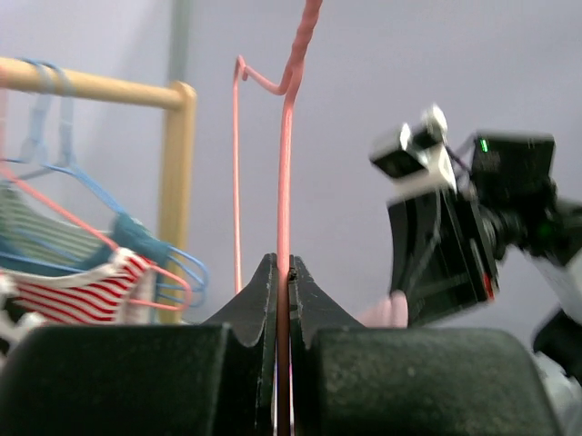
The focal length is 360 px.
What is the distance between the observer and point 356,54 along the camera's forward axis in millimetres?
770

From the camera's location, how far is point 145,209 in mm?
916

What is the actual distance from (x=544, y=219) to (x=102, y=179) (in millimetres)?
824

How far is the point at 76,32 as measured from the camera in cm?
75.6

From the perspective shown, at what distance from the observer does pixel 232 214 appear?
3.090ft

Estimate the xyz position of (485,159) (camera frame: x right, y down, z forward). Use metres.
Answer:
(0.182, -0.059, 0.332)

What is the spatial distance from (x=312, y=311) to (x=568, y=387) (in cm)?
55.2

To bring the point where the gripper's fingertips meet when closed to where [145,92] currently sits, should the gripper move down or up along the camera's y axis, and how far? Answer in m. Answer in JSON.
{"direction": "up", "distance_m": 0.194}

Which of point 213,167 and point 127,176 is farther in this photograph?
point 213,167

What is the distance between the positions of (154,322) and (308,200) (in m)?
0.535

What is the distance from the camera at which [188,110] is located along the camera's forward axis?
1.837 ft

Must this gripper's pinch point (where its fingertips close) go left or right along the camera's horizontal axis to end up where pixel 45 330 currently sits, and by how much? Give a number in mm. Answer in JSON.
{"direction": "left", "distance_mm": 22}

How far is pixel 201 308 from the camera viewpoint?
1038 millimetres

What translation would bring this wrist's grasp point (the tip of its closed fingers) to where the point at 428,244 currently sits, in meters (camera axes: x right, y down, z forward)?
(0.111, -0.001, 0.133)

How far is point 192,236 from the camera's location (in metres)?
1.005

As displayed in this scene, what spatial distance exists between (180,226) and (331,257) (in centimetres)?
38.6

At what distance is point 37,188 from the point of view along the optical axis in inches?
25.40

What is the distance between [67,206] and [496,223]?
74.8 cm

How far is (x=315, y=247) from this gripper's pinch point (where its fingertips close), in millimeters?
720

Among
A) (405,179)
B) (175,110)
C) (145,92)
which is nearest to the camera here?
(405,179)

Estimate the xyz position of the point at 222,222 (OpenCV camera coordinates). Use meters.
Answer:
(-0.189, 0.004, 0.959)

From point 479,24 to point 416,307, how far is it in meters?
0.667

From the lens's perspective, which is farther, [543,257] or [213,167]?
[213,167]

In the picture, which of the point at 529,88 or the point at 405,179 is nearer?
the point at 405,179

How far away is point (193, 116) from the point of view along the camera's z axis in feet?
1.876

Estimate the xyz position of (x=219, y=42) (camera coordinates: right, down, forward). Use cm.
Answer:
(-18.1, -44.7, 87.6)

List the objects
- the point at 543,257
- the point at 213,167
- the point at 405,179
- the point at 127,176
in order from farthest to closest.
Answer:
the point at 213,167 → the point at 127,176 → the point at 543,257 → the point at 405,179
